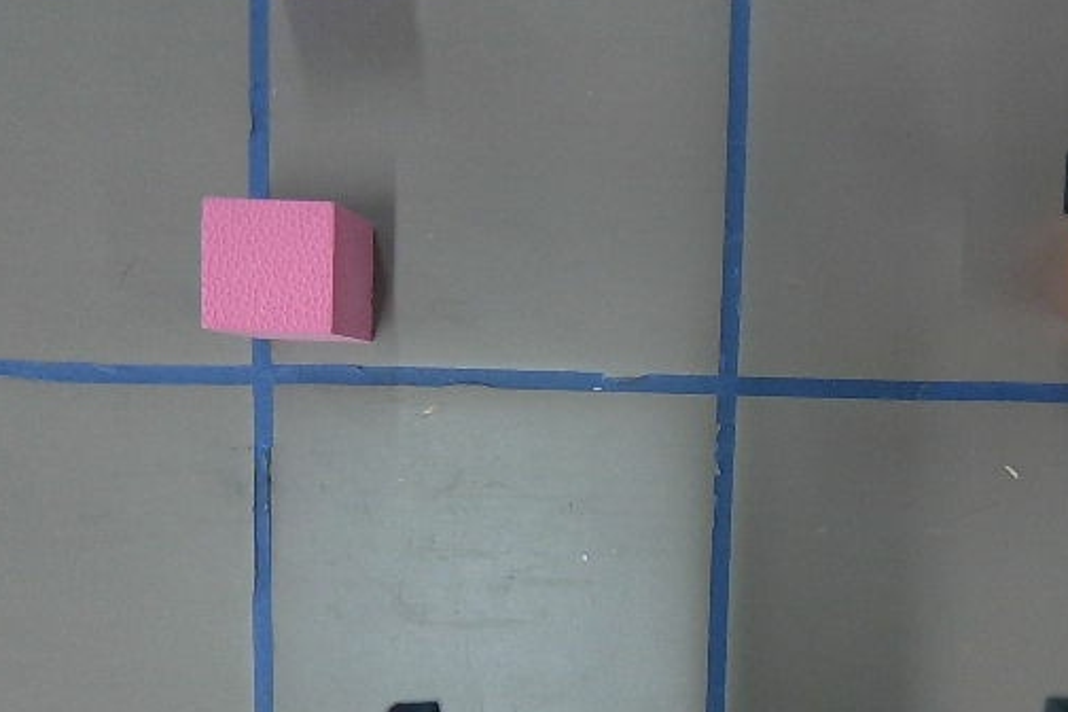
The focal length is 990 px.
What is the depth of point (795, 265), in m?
0.501
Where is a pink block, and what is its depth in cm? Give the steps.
Location: (287, 268)
Edge pixels: (202, 269), (371, 269)
Size in pixels = 371 - 202 = 169 px
True size ≈ 7.7 cm
Distance from the camera = focal length × true size / size in pixels = 990 × 7.7 / 169 = 45.1 cm
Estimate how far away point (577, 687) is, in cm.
52.4
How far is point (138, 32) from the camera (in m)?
0.494
